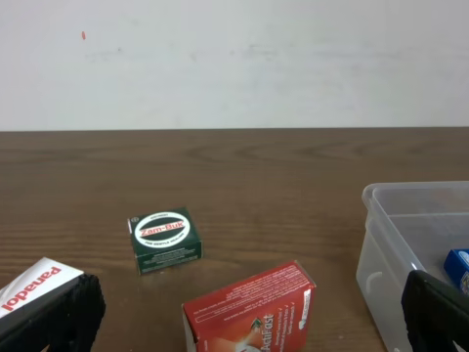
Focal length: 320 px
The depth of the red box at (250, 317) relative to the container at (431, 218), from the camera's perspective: closer.
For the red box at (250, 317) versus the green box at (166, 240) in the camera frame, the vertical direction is down.
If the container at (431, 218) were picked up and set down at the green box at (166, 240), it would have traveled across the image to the left.
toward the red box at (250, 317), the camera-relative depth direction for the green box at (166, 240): closer
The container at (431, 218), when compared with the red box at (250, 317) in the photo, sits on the right.
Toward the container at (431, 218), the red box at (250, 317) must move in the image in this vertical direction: up.
